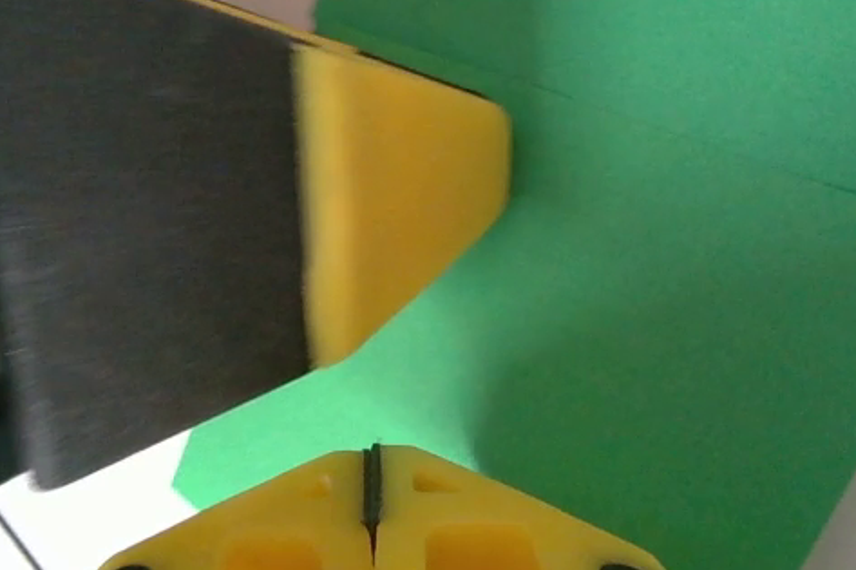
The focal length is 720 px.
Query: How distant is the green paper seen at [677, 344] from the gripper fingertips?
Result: Straight-line range from the fingertips to the green paper seen at [677, 344]: 0.04 m.
